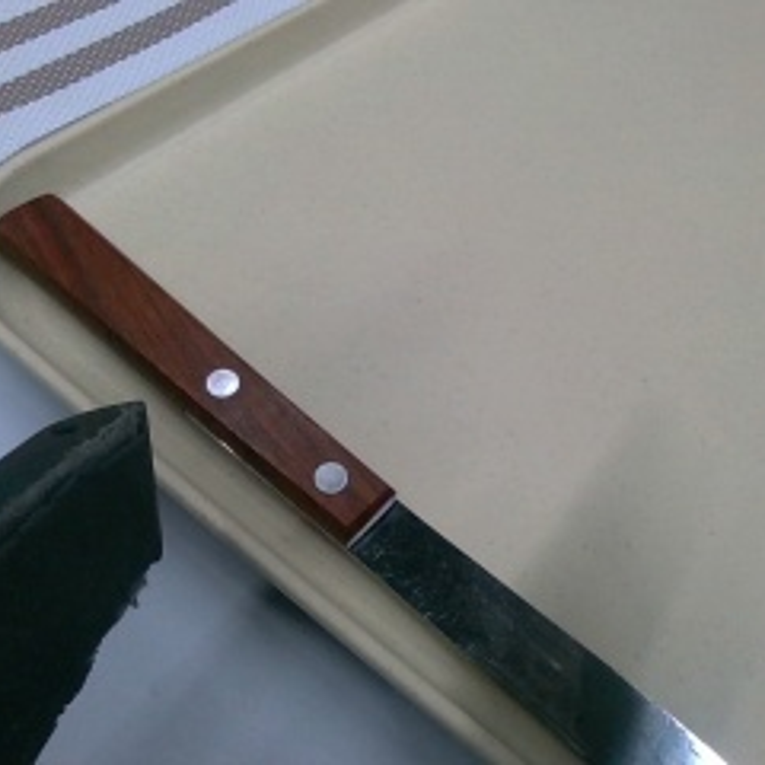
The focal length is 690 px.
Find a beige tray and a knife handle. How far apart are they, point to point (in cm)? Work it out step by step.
Beige tray: at (578, 234), depth ≈ 17.9 cm
Knife handle: at (43, 234), depth ≈ 14.0 cm
Offset across the image ≈ 11.7 cm
Depth offset = 17.9 - 14.0 = 3.9 cm
Straight-line distance = √(offset across the image² + depth offset²) = √(11.7² + 3.9²) = 12.3 cm
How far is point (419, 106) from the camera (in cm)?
19.6
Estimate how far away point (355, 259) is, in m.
0.163
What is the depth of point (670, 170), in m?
0.198
